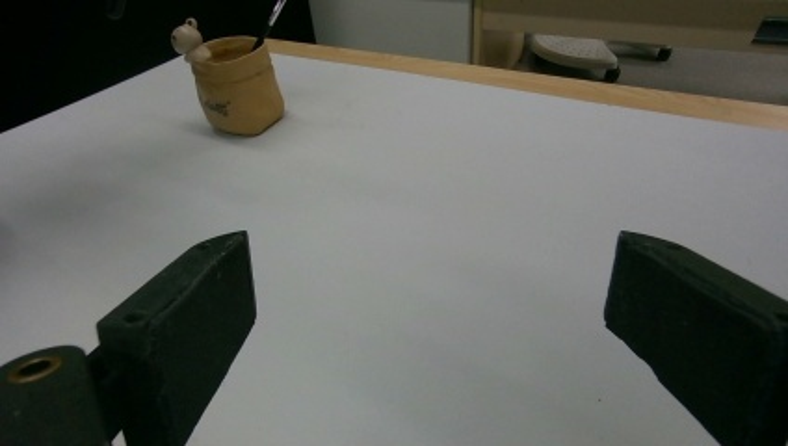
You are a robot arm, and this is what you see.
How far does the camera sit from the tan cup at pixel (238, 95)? around 383 millimeters
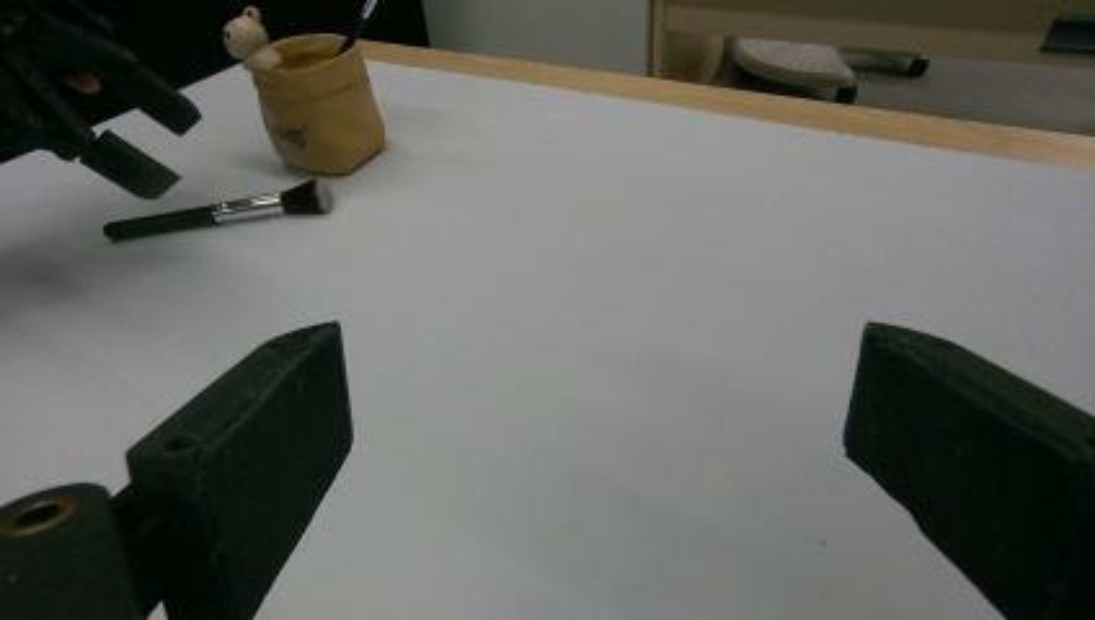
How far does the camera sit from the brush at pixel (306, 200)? around 362 millimeters
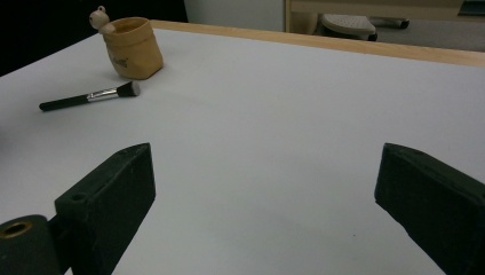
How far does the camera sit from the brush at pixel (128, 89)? around 363 millimeters
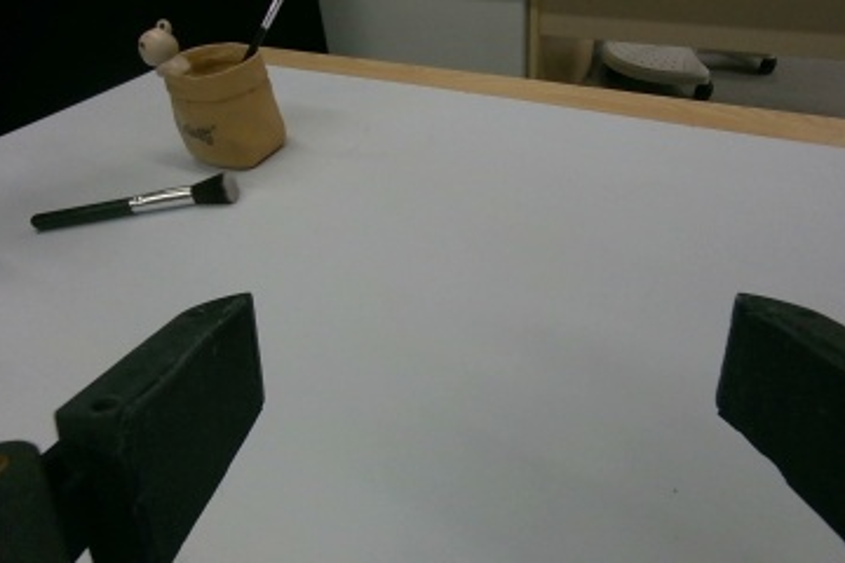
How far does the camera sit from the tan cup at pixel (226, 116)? around 379 millimeters
